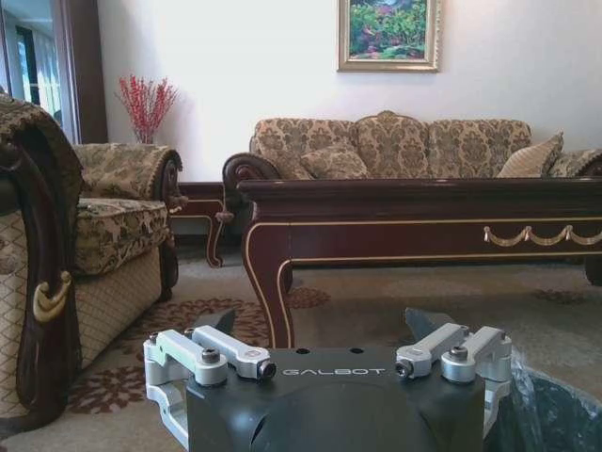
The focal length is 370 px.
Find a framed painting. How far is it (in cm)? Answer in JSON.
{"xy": [386, 35], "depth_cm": 283.9}
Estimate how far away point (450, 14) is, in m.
2.85
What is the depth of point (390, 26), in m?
2.83
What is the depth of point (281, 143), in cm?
259.6
